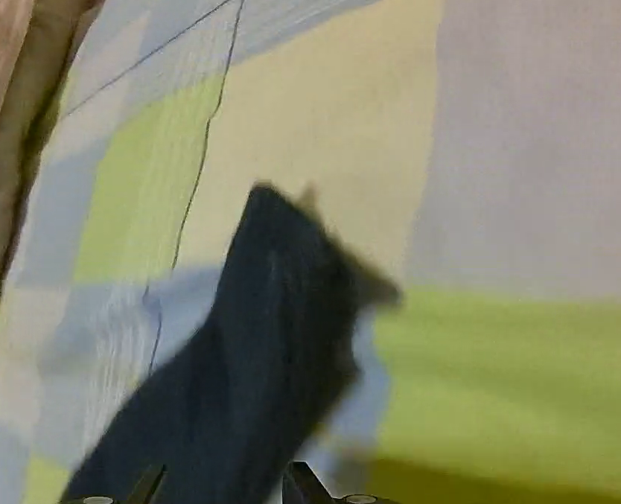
### For this image, determine the depth of the surface at x=101, y=313. (Unit: inches)
12.6 in

### Is the surface at x=585, y=257 farther from the camera than the surface at x=459, y=293, or is it the other way around?
the surface at x=459, y=293

### Please tell me whether the surface at x=56, y=392 or the surface at x=399, y=134 is farther from the camera.
the surface at x=56, y=392

### Find the distance between the surface at x=27, y=466 and the camera. (Unit: inches)
13.6 in

### Quick check: how far is the surface at x=383, y=432 from the surface at x=101, y=313 in inches?
8.6 in

### Calculate the distance from the surface at x=459, y=293 to the surface at x=27, y=466. (Unit: inches)
13.4 in

### How far is the surface at x=383, y=432 from where the picture was taken in inches?
6.3 in

